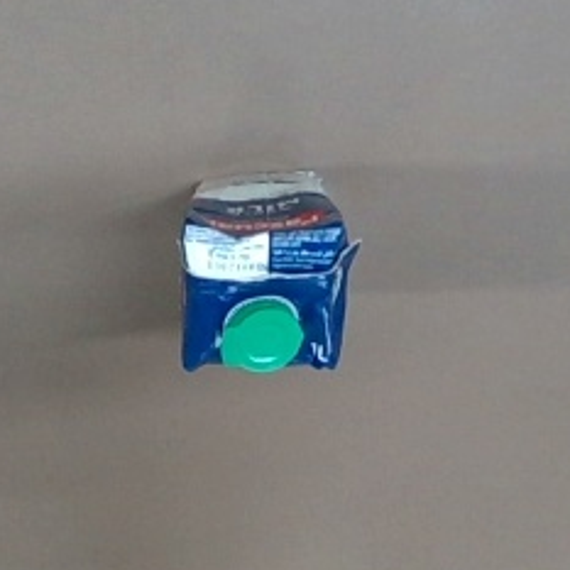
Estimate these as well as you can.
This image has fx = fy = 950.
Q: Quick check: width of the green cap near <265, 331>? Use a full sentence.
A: Width-wise, the green cap near <265, 331> comes in at 34 millimetres.
